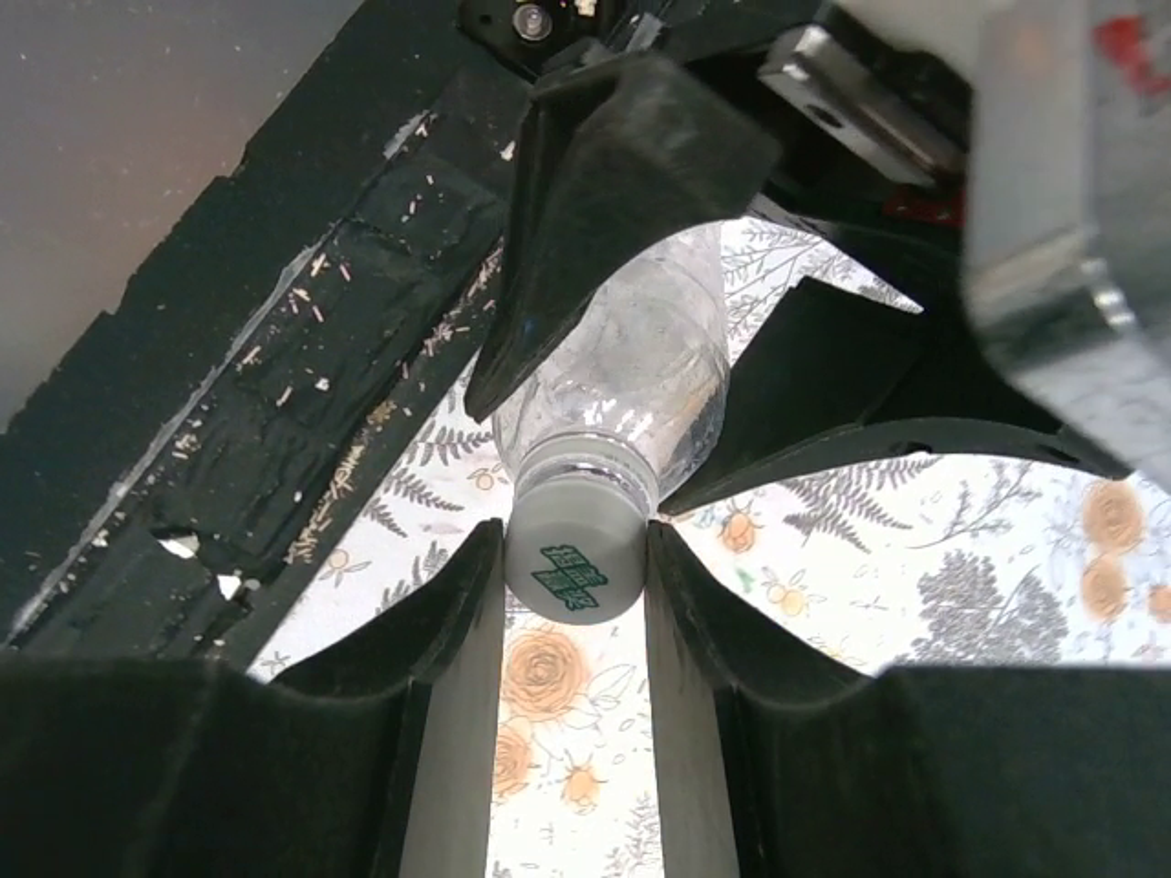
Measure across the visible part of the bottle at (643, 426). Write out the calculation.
True size ≈ 4.6 cm
Endpoints: (535, 373), (704, 456)
Size in pixels = √((704 − 535)² + (456 − 373)²) = 188 px
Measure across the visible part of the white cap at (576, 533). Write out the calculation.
True size ≈ 3.1 cm
Endpoints: (576, 476), (576, 624)
Size in pixels = 624 − 476 = 148 px
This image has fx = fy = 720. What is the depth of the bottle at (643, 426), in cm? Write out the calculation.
Distance from the camera = focal length × true size / size in pixels = 720 × 4.6 / 188 = 17.6 cm
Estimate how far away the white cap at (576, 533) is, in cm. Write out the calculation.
Distance from the camera = focal length × true size / size in pixels = 720 × 3.1 / 148 = 15.1 cm
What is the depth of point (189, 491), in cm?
31.4
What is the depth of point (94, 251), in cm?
31.7
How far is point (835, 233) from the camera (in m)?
0.134
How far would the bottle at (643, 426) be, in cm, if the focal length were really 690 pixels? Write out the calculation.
Distance from the camera = focal length × true size / size in pixels = 690 × 4.6 / 188 = 16.9 cm
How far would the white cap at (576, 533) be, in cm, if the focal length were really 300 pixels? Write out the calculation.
Distance from the camera = focal length × true size / size in pixels = 300 × 3.1 / 148 = 6.3 cm
